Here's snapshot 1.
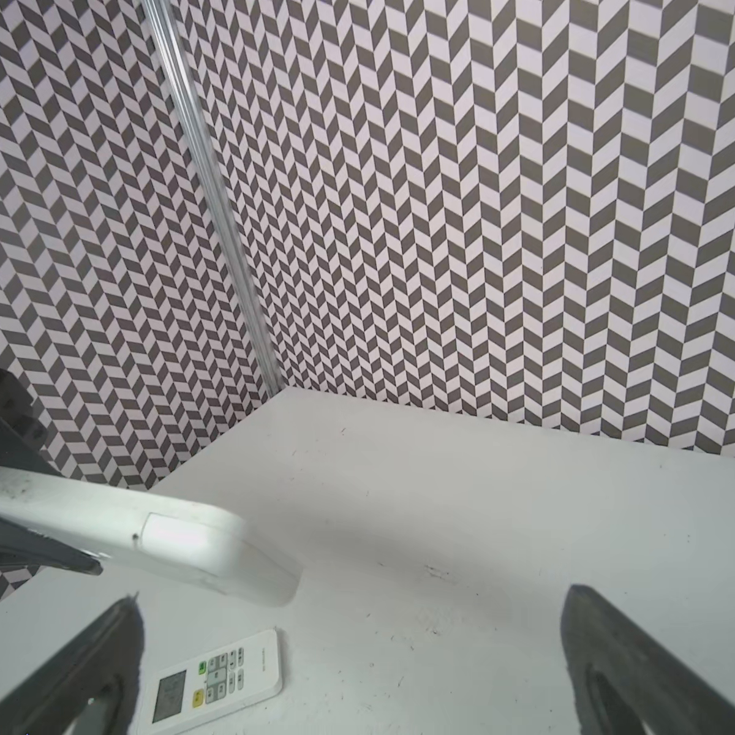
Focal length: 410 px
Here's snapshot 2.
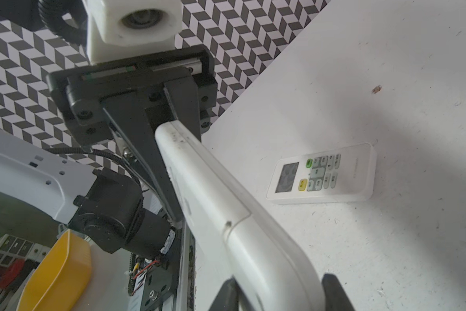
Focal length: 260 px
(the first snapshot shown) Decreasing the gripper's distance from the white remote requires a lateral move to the left.
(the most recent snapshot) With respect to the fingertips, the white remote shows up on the right side of the frame.
